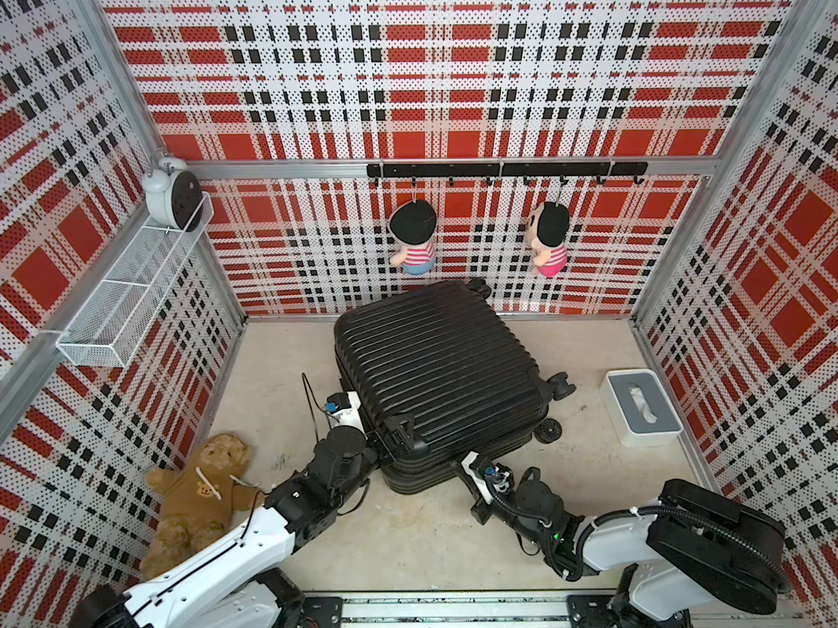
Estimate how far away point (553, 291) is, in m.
1.25
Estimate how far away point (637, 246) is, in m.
1.10
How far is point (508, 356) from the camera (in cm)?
85.8
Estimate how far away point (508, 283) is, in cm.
123.0
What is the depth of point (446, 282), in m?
1.02
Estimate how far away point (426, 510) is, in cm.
87.9
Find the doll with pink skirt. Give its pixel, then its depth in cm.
(549, 224), 97.6 cm
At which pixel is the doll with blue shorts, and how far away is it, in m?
(411, 222), 0.939 m
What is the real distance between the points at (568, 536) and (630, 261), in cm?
79.6
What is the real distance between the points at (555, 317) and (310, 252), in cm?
74.6
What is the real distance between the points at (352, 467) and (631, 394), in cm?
73.2
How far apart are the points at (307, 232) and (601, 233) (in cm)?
75.1
